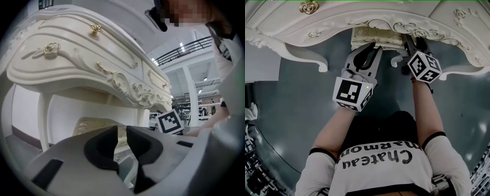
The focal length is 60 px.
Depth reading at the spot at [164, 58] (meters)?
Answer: about 2.403 m
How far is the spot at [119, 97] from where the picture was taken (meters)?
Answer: about 0.144 m
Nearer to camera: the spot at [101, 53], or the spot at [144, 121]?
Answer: the spot at [101, 53]
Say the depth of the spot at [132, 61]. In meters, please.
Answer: about 0.179 m
